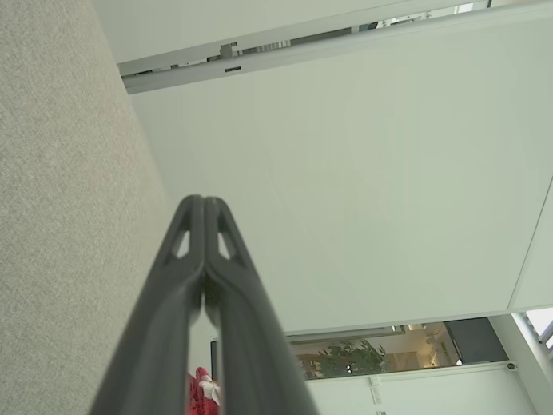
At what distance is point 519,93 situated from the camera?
94.7 cm

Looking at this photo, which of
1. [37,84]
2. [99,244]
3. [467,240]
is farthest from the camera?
[467,240]

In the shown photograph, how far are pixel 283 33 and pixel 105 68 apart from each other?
51.5 cm

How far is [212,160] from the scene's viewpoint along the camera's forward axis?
0.983m

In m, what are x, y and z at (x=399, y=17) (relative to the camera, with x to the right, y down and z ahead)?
(0.239, -0.373, 0.808)

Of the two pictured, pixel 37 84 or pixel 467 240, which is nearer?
pixel 37 84

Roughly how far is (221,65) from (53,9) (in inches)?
22.89

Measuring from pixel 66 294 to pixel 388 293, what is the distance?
1.283m

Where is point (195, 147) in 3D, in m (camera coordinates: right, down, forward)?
(-0.198, -0.151, 0.953)

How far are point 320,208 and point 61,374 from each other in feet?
3.070

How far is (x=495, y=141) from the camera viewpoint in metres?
1.030

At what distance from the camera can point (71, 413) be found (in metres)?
0.250

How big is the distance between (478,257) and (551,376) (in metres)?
1.797

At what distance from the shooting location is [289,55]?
32.59 inches

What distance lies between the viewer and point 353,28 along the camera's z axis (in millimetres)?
817

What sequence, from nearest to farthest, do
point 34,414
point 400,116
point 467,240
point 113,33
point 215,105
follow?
point 34,414 → point 113,33 → point 215,105 → point 400,116 → point 467,240

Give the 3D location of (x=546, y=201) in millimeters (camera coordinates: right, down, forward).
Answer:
(693, -18, 1167)

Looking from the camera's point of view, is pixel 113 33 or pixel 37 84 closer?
pixel 37 84

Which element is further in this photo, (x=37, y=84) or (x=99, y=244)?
(x=99, y=244)

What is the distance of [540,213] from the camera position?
119.7 centimetres

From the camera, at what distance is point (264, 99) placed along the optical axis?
0.891 meters

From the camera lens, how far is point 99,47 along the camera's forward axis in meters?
0.351

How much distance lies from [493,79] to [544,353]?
2.346 m
